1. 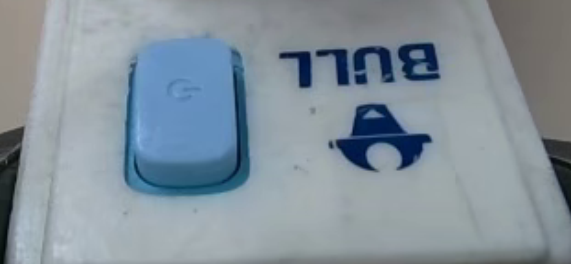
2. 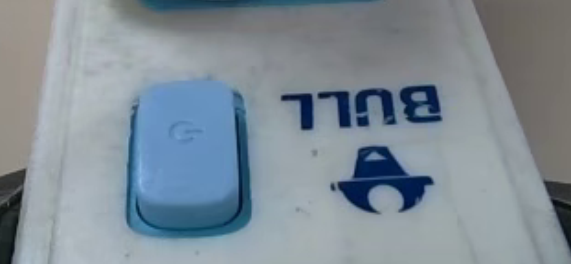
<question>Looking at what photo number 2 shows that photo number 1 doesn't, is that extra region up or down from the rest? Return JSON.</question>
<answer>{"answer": "up"}</answer>
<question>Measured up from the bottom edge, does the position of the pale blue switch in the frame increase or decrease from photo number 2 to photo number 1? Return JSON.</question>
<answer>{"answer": "increase"}</answer>
